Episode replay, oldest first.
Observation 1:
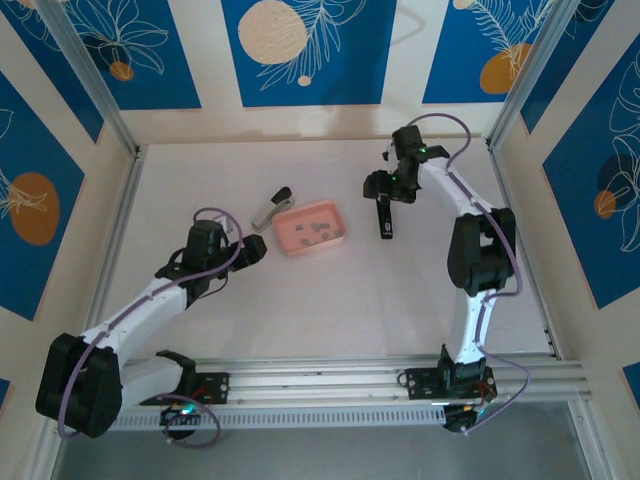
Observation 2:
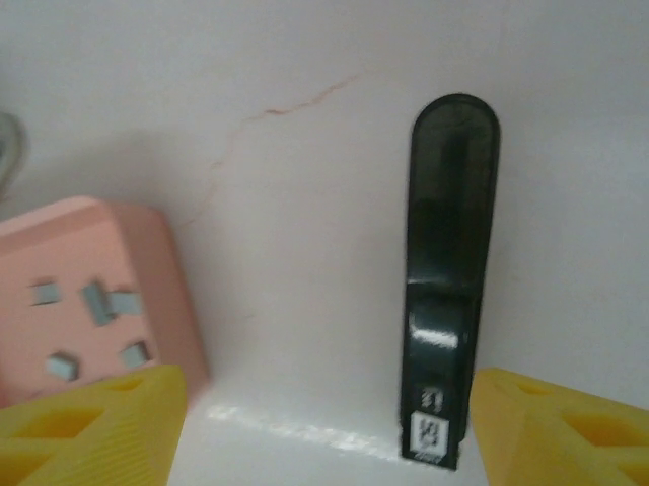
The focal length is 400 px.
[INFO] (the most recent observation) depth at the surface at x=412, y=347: 6 inches
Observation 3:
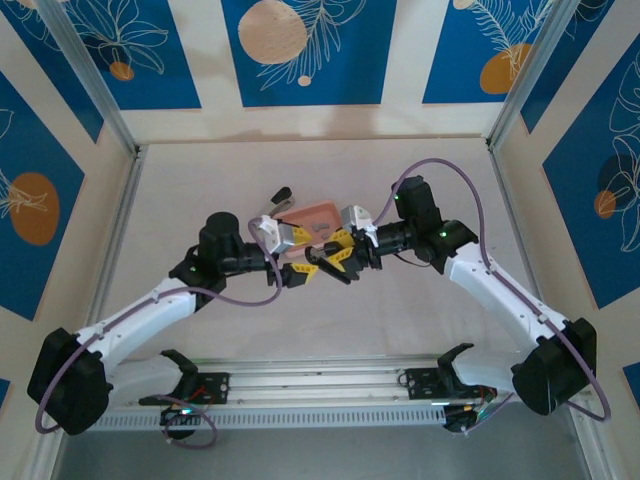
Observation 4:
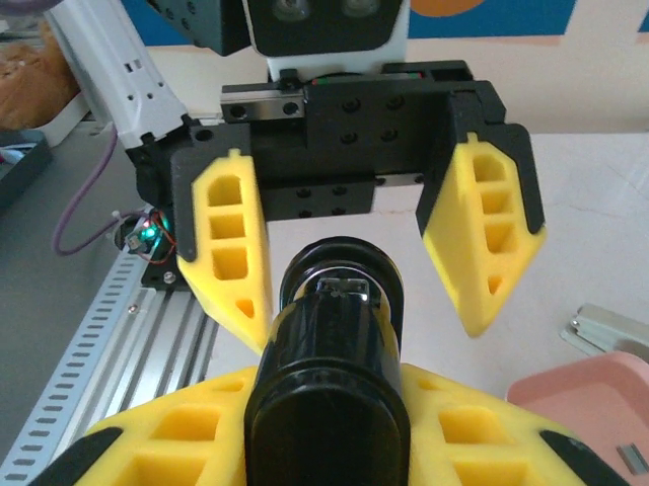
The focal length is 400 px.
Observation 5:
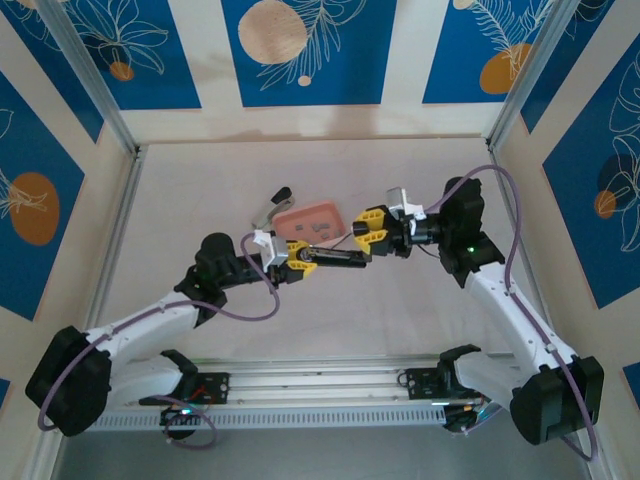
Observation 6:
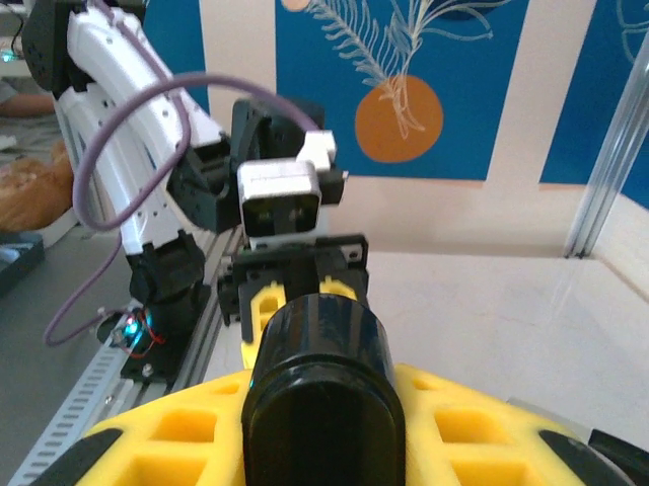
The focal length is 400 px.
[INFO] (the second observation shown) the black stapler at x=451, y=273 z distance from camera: 5 inches
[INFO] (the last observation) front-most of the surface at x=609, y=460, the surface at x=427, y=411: the surface at x=427, y=411
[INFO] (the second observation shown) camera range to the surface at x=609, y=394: 7 inches
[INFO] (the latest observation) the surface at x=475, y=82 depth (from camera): 28 inches
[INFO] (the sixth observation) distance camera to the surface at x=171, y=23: 26 inches
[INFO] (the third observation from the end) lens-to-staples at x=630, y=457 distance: 12 inches
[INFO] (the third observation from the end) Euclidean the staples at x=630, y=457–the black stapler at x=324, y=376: 15 inches
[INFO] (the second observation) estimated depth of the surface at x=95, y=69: 9 inches
